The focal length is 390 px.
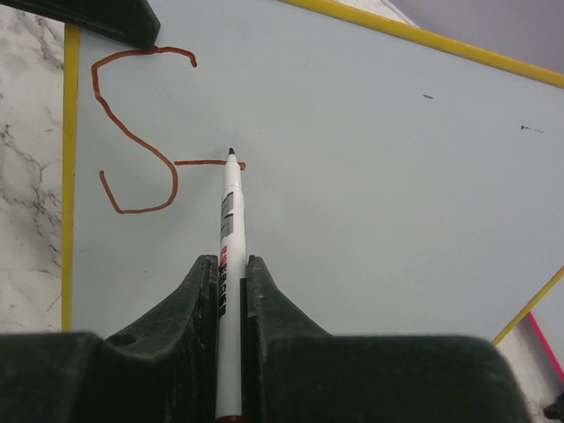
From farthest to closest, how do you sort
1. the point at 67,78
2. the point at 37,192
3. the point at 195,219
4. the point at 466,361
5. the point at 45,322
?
the point at 37,192 > the point at 45,322 > the point at 195,219 > the point at 67,78 > the point at 466,361

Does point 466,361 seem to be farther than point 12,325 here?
No

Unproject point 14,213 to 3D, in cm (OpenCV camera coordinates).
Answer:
(-23.4, 0.2, 32.1)

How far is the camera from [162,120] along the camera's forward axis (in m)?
0.191

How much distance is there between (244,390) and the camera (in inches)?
3.70

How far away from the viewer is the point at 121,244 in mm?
230

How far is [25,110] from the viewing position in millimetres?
351

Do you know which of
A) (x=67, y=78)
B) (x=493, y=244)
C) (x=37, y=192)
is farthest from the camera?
(x=37, y=192)

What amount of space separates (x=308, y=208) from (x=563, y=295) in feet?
1.164

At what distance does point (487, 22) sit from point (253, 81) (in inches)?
19.77

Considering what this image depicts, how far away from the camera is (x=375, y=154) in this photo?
222mm

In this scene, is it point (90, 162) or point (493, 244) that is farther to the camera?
point (493, 244)

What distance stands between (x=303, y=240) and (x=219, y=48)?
126 millimetres

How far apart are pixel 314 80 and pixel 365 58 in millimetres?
26

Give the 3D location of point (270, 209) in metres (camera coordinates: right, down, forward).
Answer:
(-0.007, -0.001, 0.233)

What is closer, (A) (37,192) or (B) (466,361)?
(B) (466,361)

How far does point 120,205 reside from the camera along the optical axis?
21.5 centimetres

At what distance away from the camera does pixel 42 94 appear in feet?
1.186

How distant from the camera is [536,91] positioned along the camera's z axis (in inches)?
8.52

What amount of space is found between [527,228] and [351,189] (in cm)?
13.2

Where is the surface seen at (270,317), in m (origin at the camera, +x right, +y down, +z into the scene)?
(-0.003, 0.023, 0.086)

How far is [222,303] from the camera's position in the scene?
0.401ft

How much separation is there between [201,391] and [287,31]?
153mm
